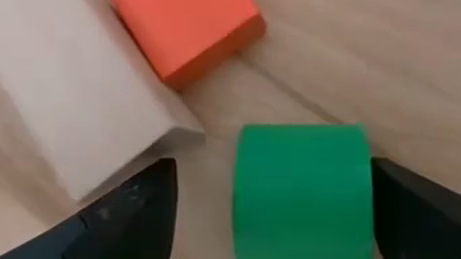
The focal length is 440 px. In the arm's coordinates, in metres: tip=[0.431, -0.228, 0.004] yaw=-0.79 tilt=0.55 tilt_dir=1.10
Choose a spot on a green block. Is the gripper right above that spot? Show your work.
Green block: at (303, 199)
Going straight down, the gripper lands at: (270, 185)
Gap right in the image: about 0.008 m
Gap up in the image: about -0.003 m
Image right, in the arm's axes = (cos(yaw), sin(yaw)) = (cos(-0.79), sin(-0.79)) = (0.704, -0.710)
Image up, in the arm's axes = (-sin(yaw), cos(yaw)) = (0.710, 0.704)
Move = gap right * image right + gap up * image up = 0.008 * (0.704, -0.710) + (-0.003) * (0.710, 0.704) = (0.004, -0.008) m
Goal = tip + move = (0.431, -0.228) + (0.004, -0.008) = (0.435, -0.236) m
Length of the move = sqrt(0.004^2 + (-0.008)^2) = 0.009 m
Lined up (within 0.02 m)? 0.009 < 0.02, so yes
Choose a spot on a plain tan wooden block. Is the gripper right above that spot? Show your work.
Plain tan wooden block: at (102, 114)
Going straight down, the gripper lands at: (270, 185)
Gap right in the image: about -0.032 m
Gap up in the image: about 0.015 m
Image right, in the arm's axes = (cos(yaw), sin(yaw)) = (cos(-0.79), sin(-0.79)) = (0.704, -0.710)
Image up, in the arm's axes = (-sin(yaw), cos(yaw)) = (0.710, 0.704)
Move = gap right * image right + gap up * image up = -0.032 * (0.704, -0.710) + 0.015 * (0.710, 0.704) = (-0.012, 0.033) m
Goal = tip + move = (0.431, -0.228) + (-0.012, 0.033) = (0.419, -0.195) m
Length of the move = sqrt((-0.012)^2 + 0.033^2) = 0.035 m
Lined up (within 0.02 m)? 0.035 >= 0.02, so no
